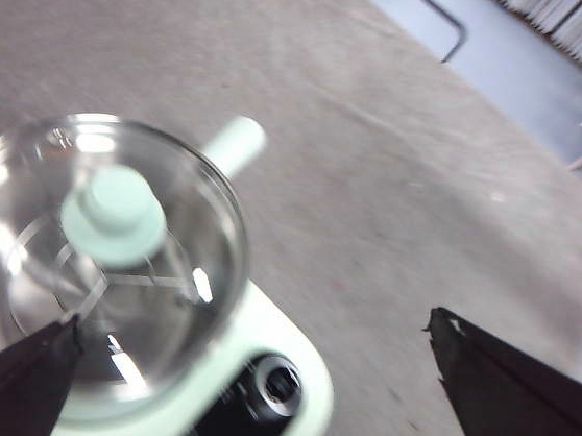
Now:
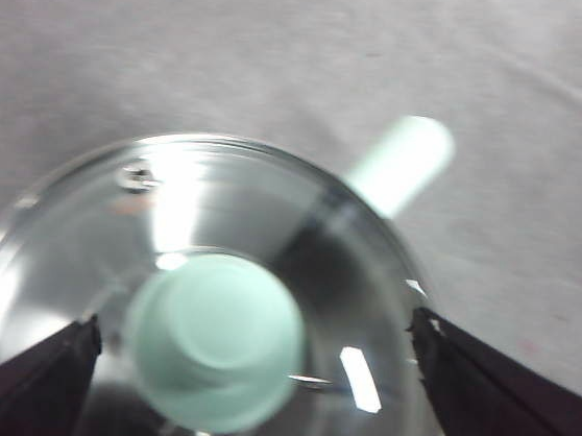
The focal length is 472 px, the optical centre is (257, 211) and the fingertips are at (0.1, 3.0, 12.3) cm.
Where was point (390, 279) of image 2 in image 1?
[223, 206]
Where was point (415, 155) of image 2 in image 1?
[242, 140]
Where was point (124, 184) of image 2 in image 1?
[53, 141]
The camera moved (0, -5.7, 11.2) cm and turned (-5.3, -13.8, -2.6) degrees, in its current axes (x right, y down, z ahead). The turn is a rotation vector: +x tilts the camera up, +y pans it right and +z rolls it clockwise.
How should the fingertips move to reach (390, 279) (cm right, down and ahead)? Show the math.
Match in image 1: (223, 206)
Lens distortion: small
With the camera's turn undone = (223, 206) rotated by (5.3, 13.8, 2.6) degrees = (339, 163)
Shift in y = 163 − 279 = -116 px
Pixels from centre = 163 − 211 = -48 px
Depth = (focal length × move down − pixels from centre × move ahead) ÷ shift = (472 × (-5.7) − (-48) × 11.2) ÷ (-116) = (-2690.4 − (-537.6)) ÷ (-116) = -2152.8 ÷ (-116) = 18.6 cm
Right of the camera = (x − centre x) × depth ÷ focal length = (390 − 257) × 18.6 ÷ 472 = 5.2 cm
Down from the camera = (y − centre y) × depth ÷ focal length = (279 − 211) × 18.6 ÷ 472 = 2.7 cm
Offset = (right, down, depth) − fingertips = (5.2, 2.7, 18.6) − (0.1, 3.0, 12.3) = (5.1, -0.3, 6.3) cm
Is that point where the fingertips would close? no
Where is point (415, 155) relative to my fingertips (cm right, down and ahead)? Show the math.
Match in image 1: (242, 140)
Lens distortion: small
With the camera's turn undone = (242, 140) rotated by (5.3, 13.8, 2.6) degrees = (362, 94)
Shift in y = 94 − 155 = -61 px
Pixels from centre = 94 − 211 = -117 px
Depth = (focal length × move down − pixels from centre × move ahead) ÷ shift = (472 × (-5.7) − (-117) × 11.2) ÷ (-61) = (-2690.4 − (-1310.4)) ÷ (-61) = -1380 ÷ (-61) = 22.6 cm
Right of the camera = (x − centre x) × depth ÷ focal length = (415 − 257) × 22.6 ÷ 472 = 7.6 cm
Down from the camera = (y − centre y) × depth ÷ focal length = (155 − 211) × 22.6 ÷ 472 = -2.7 cm
Offset = (right, down, depth) − fingertips = (7.6, -2.7, 22.6) − (0.1, 3.0, 12.3) = (7.5, -5.7, 10.3) cm
Is that point where the fingertips would close? no
